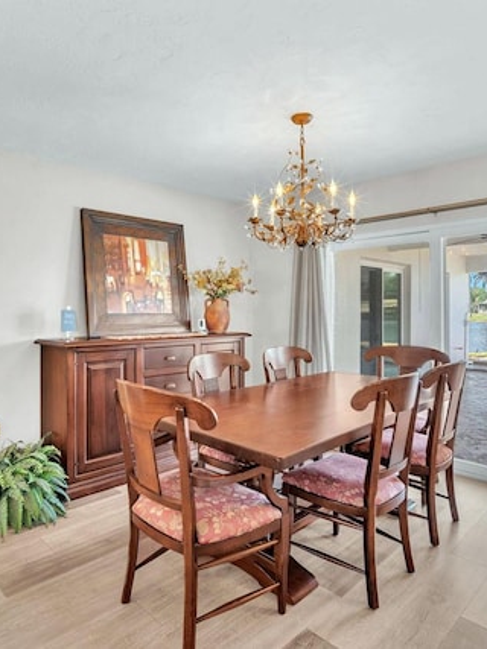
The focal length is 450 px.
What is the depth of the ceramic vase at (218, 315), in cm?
390.6
